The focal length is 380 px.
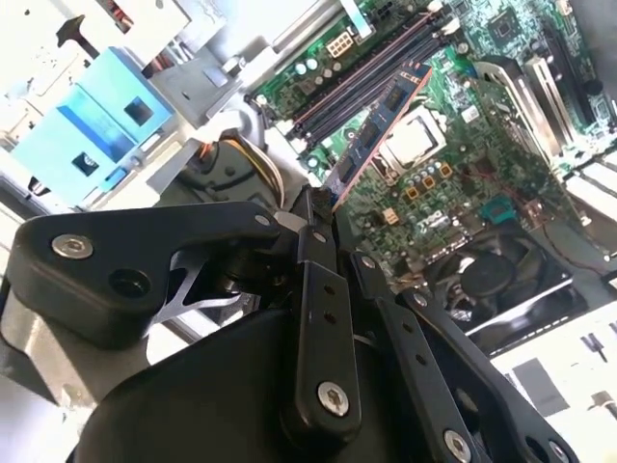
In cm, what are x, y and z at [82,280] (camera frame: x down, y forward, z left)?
(0.8, 6.5, 3.8)

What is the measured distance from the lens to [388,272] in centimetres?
41.6

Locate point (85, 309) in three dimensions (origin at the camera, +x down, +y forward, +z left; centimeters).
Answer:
(1.3, 6.4, 3.7)

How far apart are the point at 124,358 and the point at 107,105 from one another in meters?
0.158

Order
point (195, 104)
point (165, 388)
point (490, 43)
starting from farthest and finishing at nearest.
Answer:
point (490, 43), point (195, 104), point (165, 388)

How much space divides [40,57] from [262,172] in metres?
0.202

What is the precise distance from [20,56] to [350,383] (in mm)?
216

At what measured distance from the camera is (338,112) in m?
0.332

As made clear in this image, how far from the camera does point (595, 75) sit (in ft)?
1.072

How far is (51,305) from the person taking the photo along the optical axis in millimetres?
65

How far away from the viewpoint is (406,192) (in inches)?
14.69

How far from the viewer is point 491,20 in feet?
0.996

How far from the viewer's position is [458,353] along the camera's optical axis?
96 mm

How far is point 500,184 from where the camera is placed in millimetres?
374

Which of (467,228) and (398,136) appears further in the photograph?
(467,228)

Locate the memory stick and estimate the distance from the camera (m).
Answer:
(381,126), 0.147 m

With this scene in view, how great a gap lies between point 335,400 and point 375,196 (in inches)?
12.93

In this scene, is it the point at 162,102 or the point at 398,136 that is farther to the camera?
the point at 398,136
